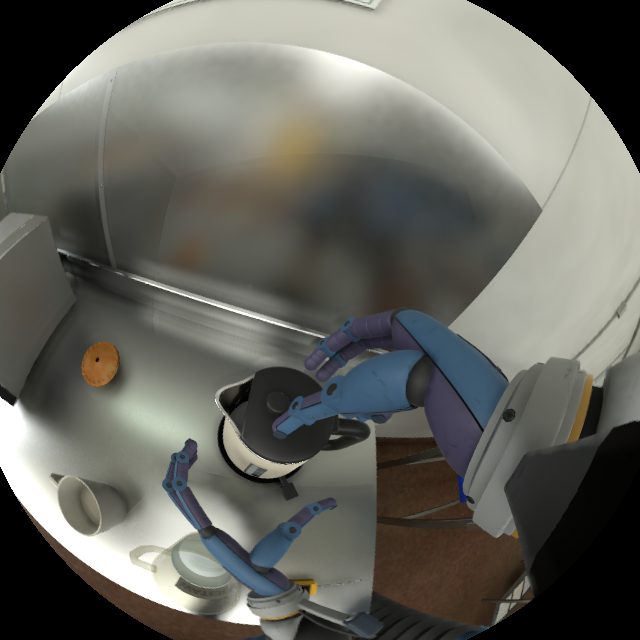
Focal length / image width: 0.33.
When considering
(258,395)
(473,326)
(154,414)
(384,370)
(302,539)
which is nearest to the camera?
(384,370)

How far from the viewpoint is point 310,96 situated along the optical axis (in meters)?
0.172

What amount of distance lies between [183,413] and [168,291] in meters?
0.278

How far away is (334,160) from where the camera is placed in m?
0.244

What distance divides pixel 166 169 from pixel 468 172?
1.656ft

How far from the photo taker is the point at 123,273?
0.373 meters

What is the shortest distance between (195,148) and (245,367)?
455 mm

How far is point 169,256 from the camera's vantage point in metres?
0.365

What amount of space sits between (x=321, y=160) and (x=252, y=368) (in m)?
0.437

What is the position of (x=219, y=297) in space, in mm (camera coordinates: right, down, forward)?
(-229, -51, 445)

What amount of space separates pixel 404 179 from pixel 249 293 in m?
0.365

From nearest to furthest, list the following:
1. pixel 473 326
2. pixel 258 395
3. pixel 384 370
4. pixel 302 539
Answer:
pixel 384 370 → pixel 258 395 → pixel 302 539 → pixel 473 326

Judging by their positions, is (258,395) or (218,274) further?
(218,274)

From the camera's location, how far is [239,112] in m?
0.184

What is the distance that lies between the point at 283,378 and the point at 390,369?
0.178 metres

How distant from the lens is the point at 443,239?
314 millimetres

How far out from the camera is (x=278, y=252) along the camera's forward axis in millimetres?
361

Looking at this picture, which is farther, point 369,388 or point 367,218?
point 367,218

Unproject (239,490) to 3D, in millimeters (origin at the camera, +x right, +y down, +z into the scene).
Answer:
(-148, 313, 281)

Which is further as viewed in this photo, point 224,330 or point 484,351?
point 484,351

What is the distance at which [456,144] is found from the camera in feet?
0.631

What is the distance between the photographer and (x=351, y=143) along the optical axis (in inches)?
8.77

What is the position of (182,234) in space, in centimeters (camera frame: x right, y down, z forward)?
(-26.9, -16.7, 33.0)
